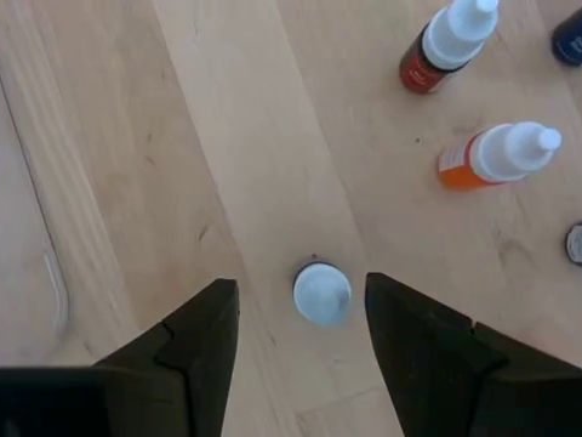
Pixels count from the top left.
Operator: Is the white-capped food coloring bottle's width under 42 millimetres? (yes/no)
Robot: Yes
